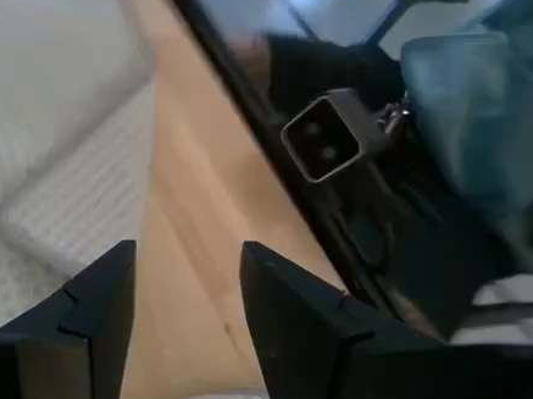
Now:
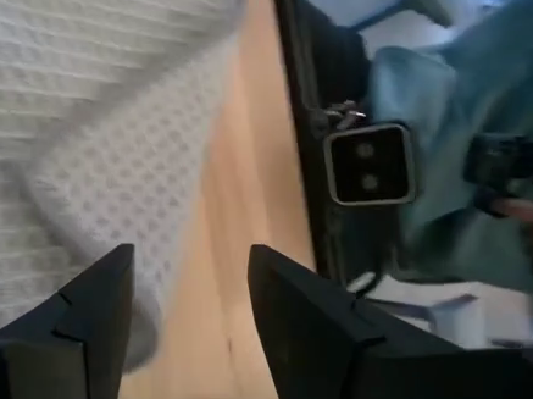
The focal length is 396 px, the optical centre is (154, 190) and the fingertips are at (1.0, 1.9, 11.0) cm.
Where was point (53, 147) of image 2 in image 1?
[13, 200]
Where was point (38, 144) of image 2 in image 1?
[1, 200]
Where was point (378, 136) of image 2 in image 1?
[320, 116]
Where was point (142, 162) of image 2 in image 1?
[89, 193]
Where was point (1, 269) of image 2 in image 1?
out of view
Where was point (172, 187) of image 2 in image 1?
[119, 203]
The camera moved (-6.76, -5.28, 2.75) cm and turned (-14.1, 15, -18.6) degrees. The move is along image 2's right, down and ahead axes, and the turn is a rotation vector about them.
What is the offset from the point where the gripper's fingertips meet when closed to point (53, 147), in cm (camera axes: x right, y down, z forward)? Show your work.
In image 1: (13, 200)
Lens distortion: small
Corrected for the turn = (13, 200) rotated by (14.1, -15, 18.6) degrees = (-104, 22)
Parallax in x = -104 - 53 = -157 px
Pixels from centre = -104 - 154 = -258 px
Depth = (focal length · move right - pixels from centre · move ahead) / parallax = (396 · (-6.76) - (-258) · 2.75) / (-157) = (-2676.96 - (-709.5)) / (-157) = -1967.46 / (-157) = 12.5 cm
Right of the camera = (x - centre x) · depth / focal length = (53 - 154) · 12.5 / 396 = -3.2 cm
Down from the camera = (y - centre y) · depth / focal length = (147 - 190) · 12.5 / 396 = -1.4 cm
Offset = (right, down, depth) - fingertips = (-3.2, -1.4, 12.5) - (1.0, 1.9, 11.0) = (-4.2, -3.3, 1.5) cm
If I closed now, would that point be between the fingertips? no
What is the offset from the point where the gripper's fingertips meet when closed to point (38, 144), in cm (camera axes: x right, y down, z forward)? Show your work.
In image 1: (1, 200)
Lens distortion: small
Corrected for the turn = (1, 200) rotated by (14.1, -15, 18.6) degrees = (-120, 16)
Parallax in x = -120 - 38 = -158 px
Pixels from centre = -120 - 154 = -274 px
Depth = (focal length · move right - pixels from centre · move ahead) / parallax = (396 · (-6.76) - (-274) · 2.75) / (-158) = (-2676.96 - (-753.5)) / (-158) = -1923.46 / (-158) = 12.2 cm
Right of the camera = (x - centre x) · depth / focal length = (38 - 154) · 12.2 / 396 = -3.6 cm
Down from the camera = (y - centre y) · depth / focal length = (144 - 190) · 12.2 / 396 = -1.4 cm
Offset = (right, down, depth) - fingertips = (-3.6, -1.4, 12.2) - (1.0, 1.9, 11.0) = (-4.6, -3.3, 1.2) cm
If I closed now, would that point be between the fingertips? no
